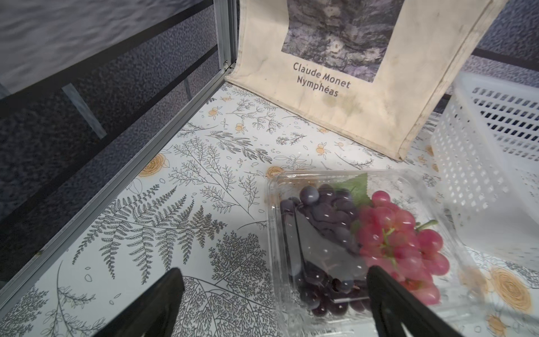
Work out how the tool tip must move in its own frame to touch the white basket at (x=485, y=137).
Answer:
22.4 centimeters to the right, 2.5 centimeters up and 12.8 centimeters forward.
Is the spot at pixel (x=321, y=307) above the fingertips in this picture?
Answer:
No.
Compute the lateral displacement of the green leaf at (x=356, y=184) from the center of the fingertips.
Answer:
Something like 8.7 centimeters to the right.
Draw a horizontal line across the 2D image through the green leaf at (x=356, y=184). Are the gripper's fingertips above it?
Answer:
No.
